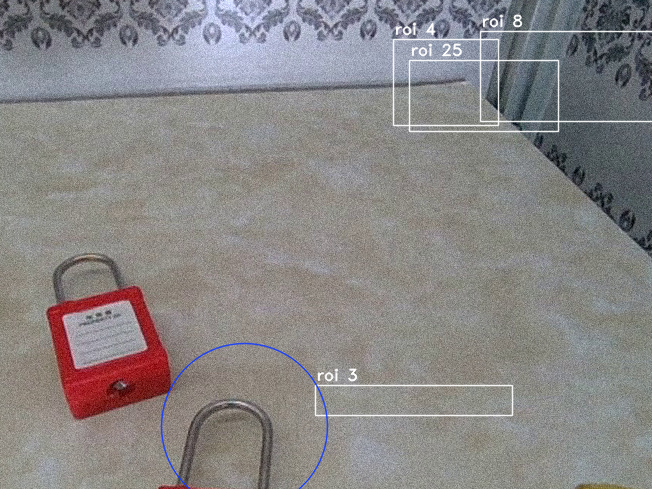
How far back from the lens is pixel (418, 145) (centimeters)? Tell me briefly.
Approximately 40.8 cm.
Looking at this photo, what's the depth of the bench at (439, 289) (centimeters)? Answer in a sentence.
That's 28.8 cm.
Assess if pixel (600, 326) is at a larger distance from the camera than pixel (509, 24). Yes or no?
no
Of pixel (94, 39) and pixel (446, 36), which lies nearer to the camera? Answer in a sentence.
Pixel (94, 39) is in front.
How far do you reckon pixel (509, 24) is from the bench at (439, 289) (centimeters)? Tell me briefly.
roughly 29.3 cm
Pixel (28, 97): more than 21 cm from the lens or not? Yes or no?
yes
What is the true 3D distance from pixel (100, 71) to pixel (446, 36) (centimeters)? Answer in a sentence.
I get 26.9 cm.
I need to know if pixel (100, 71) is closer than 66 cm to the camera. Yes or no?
yes
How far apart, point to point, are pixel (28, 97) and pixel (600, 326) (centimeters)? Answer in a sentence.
They're about 40.3 cm apart.
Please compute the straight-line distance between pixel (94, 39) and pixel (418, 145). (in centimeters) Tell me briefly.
24.1 cm or so.
